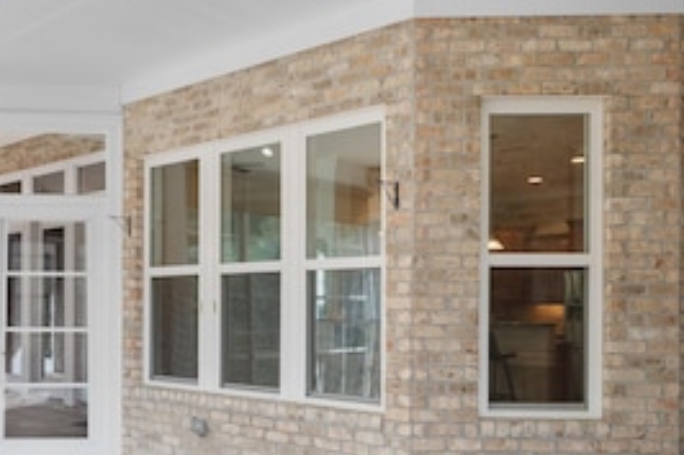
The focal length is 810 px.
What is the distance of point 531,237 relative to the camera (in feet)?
16.6

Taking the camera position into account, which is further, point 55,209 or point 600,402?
point 55,209

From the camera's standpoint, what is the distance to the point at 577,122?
5.16m

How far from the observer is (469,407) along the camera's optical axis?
4815 millimetres

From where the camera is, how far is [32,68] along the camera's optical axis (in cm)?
600

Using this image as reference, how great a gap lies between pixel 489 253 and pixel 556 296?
0.47 m

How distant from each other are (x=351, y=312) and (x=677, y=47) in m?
2.35

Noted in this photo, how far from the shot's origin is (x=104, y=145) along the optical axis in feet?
21.4

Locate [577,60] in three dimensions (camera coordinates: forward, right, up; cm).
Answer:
(509, 130, 93)

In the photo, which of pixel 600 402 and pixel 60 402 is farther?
pixel 60 402

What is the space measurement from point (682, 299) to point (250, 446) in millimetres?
2791

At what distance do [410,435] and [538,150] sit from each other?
1.84 m

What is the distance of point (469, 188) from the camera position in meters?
4.95

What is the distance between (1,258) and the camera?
20.2 ft

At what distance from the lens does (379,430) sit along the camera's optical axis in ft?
16.0

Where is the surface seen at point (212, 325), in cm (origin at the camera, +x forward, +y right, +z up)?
(582, -95, -72)

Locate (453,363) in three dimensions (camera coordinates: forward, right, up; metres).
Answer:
(4.83, 0.62, -0.80)

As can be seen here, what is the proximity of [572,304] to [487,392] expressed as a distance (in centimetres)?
71

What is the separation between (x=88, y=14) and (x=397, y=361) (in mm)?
2862

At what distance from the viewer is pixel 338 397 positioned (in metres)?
5.19
